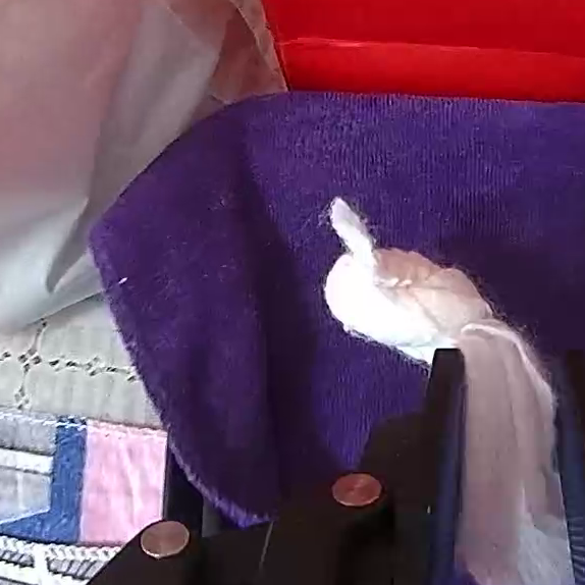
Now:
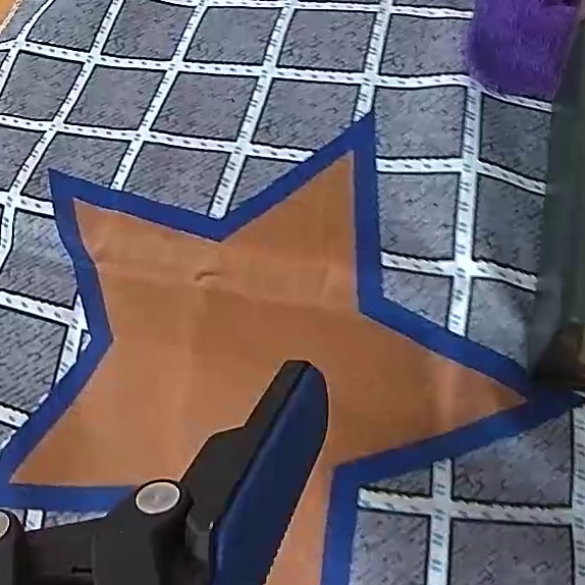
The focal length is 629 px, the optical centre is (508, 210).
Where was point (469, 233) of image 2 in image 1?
out of view
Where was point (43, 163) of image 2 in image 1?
out of view
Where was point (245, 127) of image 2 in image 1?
out of view
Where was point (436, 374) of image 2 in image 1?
out of view
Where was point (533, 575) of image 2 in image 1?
out of view
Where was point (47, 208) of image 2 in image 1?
out of view
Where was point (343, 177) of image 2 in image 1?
out of view
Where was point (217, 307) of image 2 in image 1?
out of view
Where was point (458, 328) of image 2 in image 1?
out of view
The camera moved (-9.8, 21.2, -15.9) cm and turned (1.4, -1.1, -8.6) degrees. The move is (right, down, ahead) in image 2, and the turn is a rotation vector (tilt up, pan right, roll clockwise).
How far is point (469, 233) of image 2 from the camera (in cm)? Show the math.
Match in image 1: out of view, so can't triangulate
Estimated depth ≈ 21.4 cm
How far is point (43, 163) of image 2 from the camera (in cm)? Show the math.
Match in image 1: out of view, so can't triangulate
Estimated depth ≈ 19.4 cm
